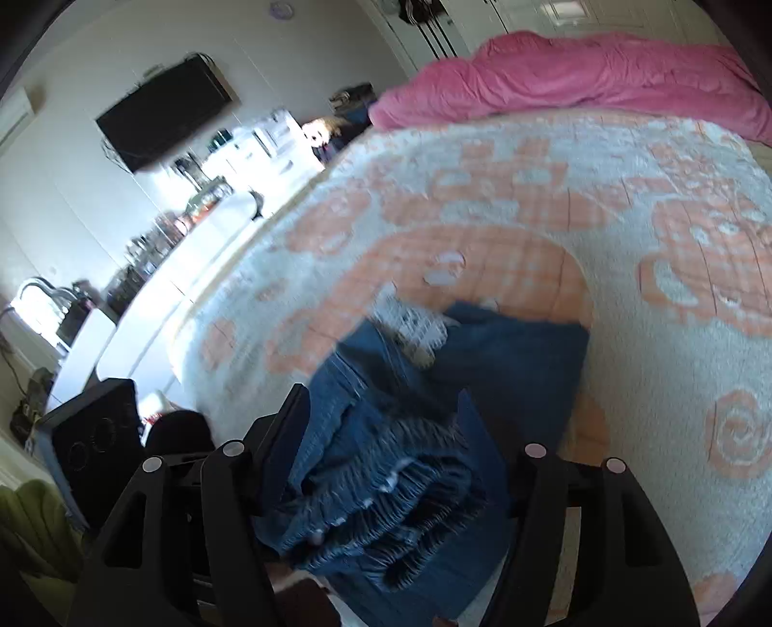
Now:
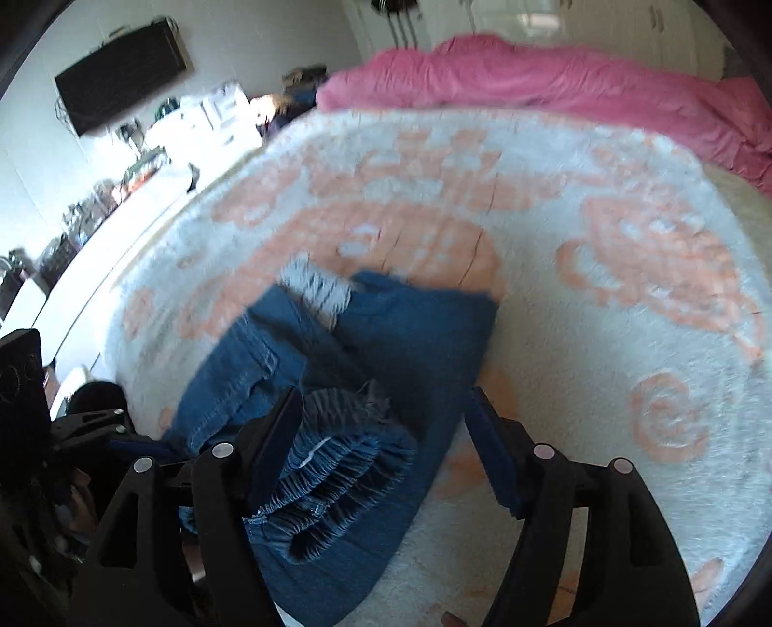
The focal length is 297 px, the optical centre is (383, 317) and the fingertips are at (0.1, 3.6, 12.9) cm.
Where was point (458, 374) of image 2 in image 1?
[552, 407]
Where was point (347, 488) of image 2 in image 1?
[442, 517]
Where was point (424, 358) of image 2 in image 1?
[521, 393]
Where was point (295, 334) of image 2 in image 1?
[386, 369]
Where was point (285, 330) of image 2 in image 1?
[377, 364]
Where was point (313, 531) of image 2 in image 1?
[406, 559]
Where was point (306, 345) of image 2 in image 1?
[397, 378]
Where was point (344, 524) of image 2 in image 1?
[433, 549]
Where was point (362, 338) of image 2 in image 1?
[457, 373]
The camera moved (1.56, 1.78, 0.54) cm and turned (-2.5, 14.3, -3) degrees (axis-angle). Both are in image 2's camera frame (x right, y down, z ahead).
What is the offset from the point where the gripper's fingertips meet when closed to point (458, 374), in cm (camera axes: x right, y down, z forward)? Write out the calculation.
Same point in image 1: (552, 407)
Lens distortion: too large to triangulate
Depth by eye ≈ 16.6 cm
Right of the camera ≈ 4.3 cm
Down from the camera ≈ 3.3 cm
From the fingertips = (right, down, depth) - fingertips = (4.3, 3.3, 16.6) - (0.1, 3.6, 12.9) = (4.2, -0.3, 3.7) cm
Between the fingers? no
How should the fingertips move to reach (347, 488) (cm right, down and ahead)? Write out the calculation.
Same point in image 1: (442, 517)
Lens distortion: too large to triangulate
Depth by eye ≈ 12.2 cm
Right of the camera ≈ -1.7 cm
Down from the camera ≈ 8.1 cm
From the fingertips = (right, down, depth) - fingertips = (-1.7, 8.1, 12.2) - (0.1, 3.6, 12.9) = (-1.8, 4.5, -0.7) cm
Between the fingers? no
